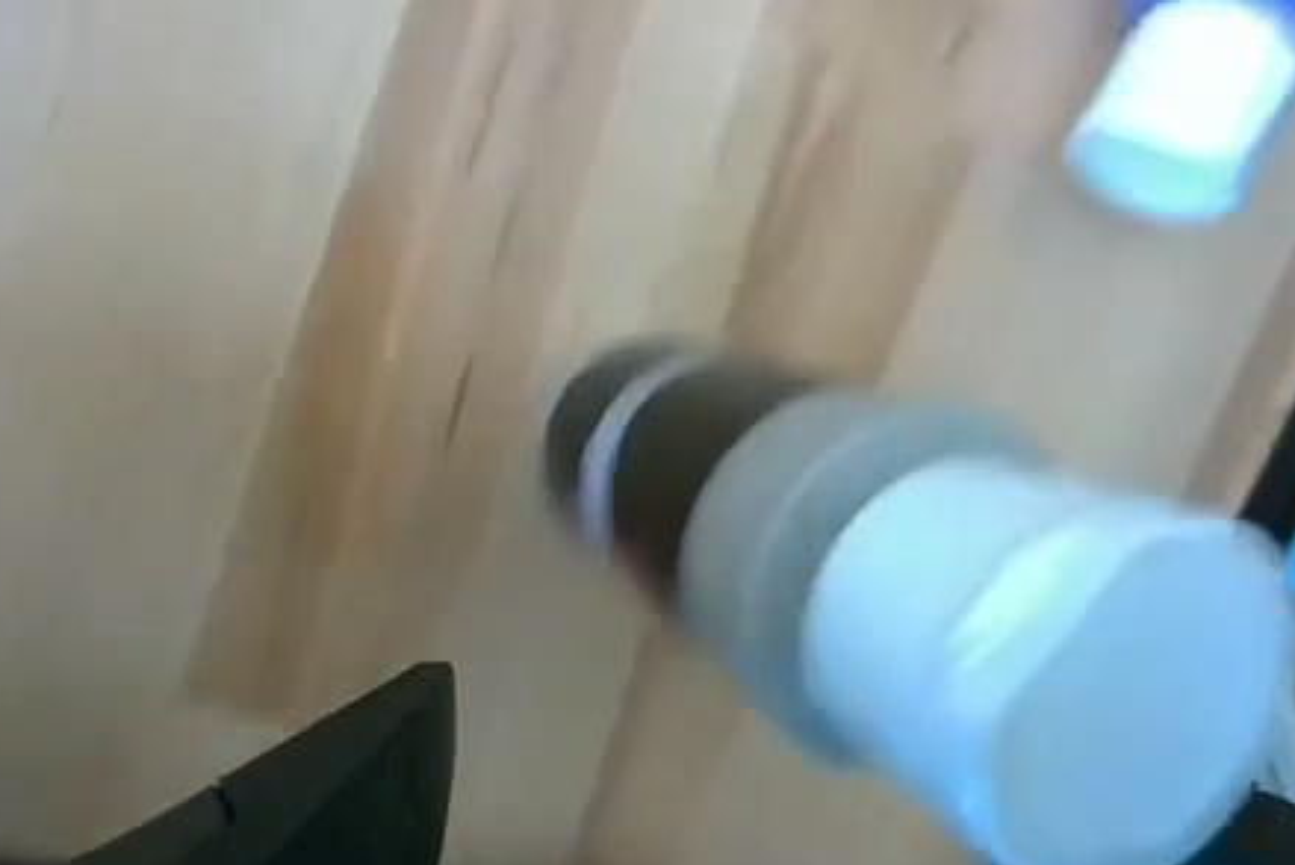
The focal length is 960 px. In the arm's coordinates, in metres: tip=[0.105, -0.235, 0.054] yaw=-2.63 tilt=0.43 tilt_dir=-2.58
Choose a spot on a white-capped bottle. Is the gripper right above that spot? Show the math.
White-capped bottle: at (910, 639)
Spot straight below the gripper: (557, 570)
Offset right in the picture ≈ -0.008 m (measured in the arm's xy plane; from this camera angle, the point appears right of the landing spot)
Offset up in the picture ≈ 0.027 m (measured in the arm's xy plane; from this camera angle, the point appears below the landing spot)
Picture right, in the arm's axes = (cos(yaw), sin(yaw)) = (cos(-2.63), sin(-2.63)) = (-0.872, -0.490)
Picture up, in the arm's axes = (-sin(yaw), cos(yaw)) = (0.490, -0.872)
Move = offset right × picture right + offset up × picture up = -0.008 × (-0.872, -0.490) + 0.027 × (0.490, -0.872) = (0.020, -0.020) m
Goal = tip + move = (0.105, -0.235) + (0.020, -0.020) = (0.125, -0.255) m
Length of the move = √(0.020² + (-0.020)²) = 0.028 m
Lined up (within 0.02 m)? 0.028 ≥ 0.02, so no
